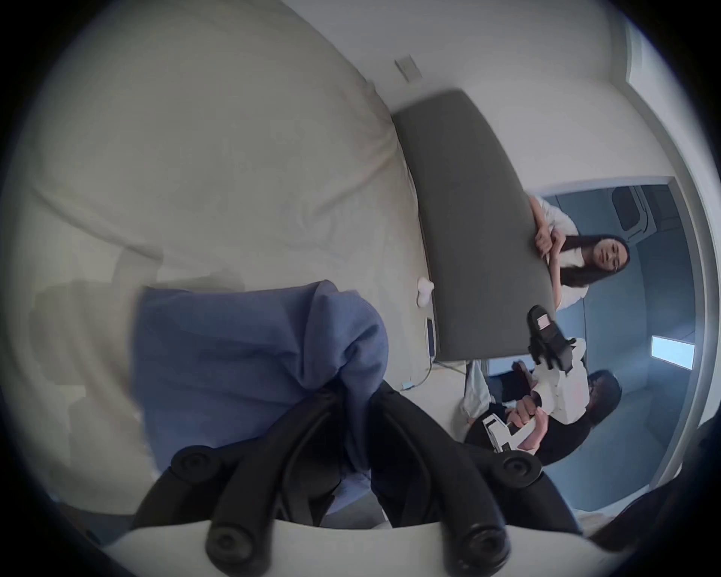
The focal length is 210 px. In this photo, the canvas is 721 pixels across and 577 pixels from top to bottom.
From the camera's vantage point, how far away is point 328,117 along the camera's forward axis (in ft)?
1.447

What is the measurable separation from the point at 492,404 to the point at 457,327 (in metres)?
0.411

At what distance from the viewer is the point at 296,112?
0.340 meters

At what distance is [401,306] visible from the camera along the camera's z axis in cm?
59.1

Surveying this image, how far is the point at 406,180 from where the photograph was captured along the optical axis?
89.9 cm

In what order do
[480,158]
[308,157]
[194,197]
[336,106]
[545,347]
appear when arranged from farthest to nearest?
[480,158] → [336,106] → [308,157] → [545,347] → [194,197]

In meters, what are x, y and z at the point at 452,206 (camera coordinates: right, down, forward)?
(0.391, -0.356, 0.819)

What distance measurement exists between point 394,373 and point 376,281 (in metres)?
0.233

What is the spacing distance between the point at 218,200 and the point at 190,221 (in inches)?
1.89

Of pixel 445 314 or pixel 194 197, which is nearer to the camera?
pixel 194 197

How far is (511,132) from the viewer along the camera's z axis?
27.76 inches

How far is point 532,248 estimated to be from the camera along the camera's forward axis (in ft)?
2.043

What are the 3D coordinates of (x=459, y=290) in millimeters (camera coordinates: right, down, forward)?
(386, 4, 781)

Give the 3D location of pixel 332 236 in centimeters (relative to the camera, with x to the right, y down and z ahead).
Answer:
(-5.3, -9.7, 38.2)

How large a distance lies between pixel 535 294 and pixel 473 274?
0.258 metres

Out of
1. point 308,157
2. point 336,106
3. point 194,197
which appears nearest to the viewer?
point 194,197

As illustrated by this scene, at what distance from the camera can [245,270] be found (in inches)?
9.15

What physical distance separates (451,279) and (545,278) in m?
0.378

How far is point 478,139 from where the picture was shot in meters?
0.748

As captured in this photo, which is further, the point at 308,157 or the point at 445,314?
the point at 445,314

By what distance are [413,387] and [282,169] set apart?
0.660m

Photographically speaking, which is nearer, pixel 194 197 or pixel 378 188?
pixel 194 197

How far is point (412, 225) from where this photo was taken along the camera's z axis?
81.3 cm
